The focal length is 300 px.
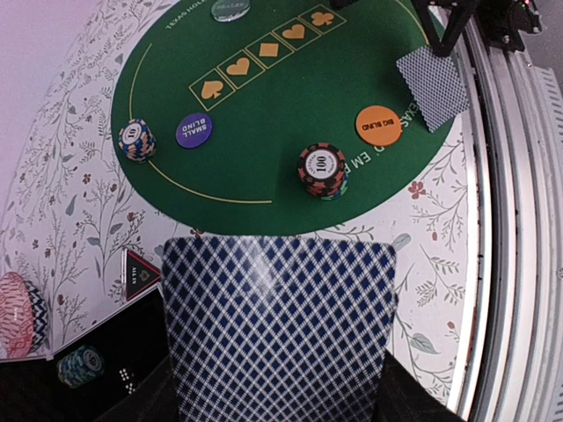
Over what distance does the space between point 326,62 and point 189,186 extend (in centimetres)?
21.7

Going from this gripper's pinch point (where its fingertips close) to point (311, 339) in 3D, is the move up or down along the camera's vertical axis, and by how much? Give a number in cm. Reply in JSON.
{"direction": "up", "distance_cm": 1.9}

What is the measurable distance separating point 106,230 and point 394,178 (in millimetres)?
335

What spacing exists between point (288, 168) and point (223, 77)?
0.509ft

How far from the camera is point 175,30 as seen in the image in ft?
1.319

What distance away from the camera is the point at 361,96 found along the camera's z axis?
0.310 metres

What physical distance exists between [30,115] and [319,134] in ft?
1.794

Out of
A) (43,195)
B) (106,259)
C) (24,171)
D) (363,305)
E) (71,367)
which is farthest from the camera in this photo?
(24,171)

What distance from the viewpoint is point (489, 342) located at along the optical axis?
23.5 centimetres

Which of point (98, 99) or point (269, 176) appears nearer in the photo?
point (269, 176)

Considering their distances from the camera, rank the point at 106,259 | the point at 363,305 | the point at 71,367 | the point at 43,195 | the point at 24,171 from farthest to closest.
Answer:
the point at 24,171
the point at 43,195
the point at 106,259
the point at 71,367
the point at 363,305

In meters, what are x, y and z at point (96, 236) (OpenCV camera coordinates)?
(-0.231, 0.038, 0.330)

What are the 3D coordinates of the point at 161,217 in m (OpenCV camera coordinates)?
(-0.131, 0.012, 0.318)

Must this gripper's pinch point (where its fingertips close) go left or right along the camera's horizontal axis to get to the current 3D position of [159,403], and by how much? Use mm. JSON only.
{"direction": "left", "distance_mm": 30}

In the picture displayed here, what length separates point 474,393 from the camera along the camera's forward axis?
22.5 cm

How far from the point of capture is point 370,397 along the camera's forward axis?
70 millimetres

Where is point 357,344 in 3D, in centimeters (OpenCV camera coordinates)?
(2.0, 3.6, 7.1)

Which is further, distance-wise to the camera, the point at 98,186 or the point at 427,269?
the point at 98,186

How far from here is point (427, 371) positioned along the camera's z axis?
0.749 ft

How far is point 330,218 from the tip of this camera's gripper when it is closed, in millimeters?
199

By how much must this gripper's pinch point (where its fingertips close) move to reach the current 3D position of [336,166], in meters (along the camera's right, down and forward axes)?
(0.047, -0.085, 0.151)

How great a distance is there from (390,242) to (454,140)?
13.5 cm

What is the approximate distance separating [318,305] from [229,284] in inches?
0.87

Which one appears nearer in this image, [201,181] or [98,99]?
[201,181]

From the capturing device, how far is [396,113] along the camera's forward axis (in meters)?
0.297

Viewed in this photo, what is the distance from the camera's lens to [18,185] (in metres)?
0.397

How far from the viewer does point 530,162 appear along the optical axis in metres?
0.258
